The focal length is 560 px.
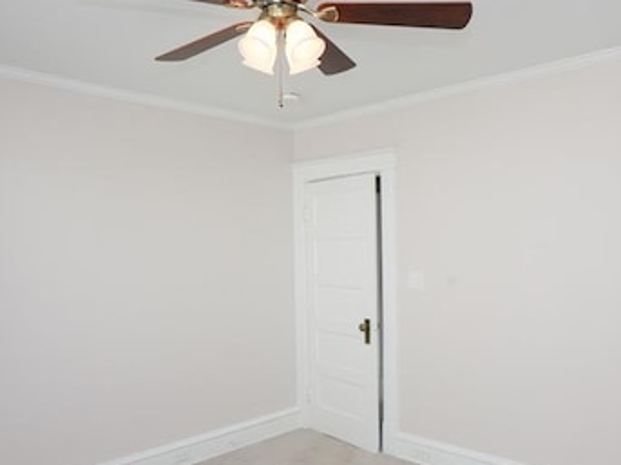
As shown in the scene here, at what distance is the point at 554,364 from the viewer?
307cm

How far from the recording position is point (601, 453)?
9.47ft

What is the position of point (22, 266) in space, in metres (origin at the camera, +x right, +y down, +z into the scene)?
(-1.62, 0.20, 3.26)

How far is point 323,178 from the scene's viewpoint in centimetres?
441

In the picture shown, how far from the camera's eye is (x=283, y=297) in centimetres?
454

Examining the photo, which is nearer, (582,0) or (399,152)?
(582,0)

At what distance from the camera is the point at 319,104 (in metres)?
3.95

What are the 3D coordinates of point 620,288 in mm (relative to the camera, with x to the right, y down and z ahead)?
(1644, 298, 2831)

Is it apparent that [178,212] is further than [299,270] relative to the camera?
No

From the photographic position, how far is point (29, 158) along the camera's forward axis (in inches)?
130

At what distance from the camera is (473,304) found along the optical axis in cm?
345

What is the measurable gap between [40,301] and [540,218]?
293cm

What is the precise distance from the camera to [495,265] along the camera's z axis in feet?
11.0

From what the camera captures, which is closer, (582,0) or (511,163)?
(582,0)

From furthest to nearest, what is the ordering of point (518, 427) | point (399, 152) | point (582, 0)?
point (399, 152), point (518, 427), point (582, 0)

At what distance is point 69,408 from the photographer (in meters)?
3.39

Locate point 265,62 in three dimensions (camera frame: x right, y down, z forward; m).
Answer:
(-0.14, -0.55, 1.84)

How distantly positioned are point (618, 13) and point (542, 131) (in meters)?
0.84

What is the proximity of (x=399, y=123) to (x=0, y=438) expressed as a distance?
3079 millimetres

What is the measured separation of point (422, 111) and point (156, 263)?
206cm

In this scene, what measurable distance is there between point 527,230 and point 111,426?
9.30 ft

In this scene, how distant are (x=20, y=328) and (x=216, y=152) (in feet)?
5.65

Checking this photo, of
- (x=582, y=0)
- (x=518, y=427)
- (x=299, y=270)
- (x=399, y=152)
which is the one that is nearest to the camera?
(x=582, y=0)
